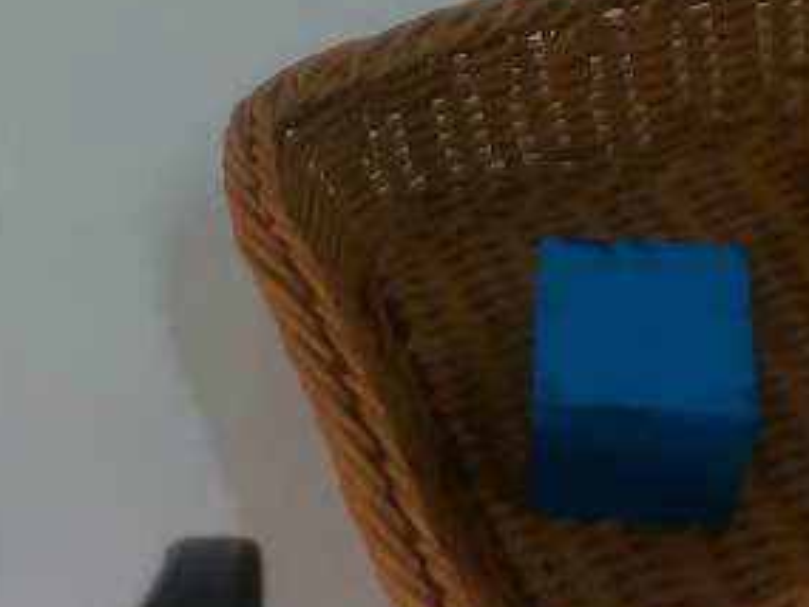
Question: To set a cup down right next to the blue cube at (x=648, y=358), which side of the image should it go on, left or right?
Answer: Right

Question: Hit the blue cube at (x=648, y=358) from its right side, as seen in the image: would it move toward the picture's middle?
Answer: Yes

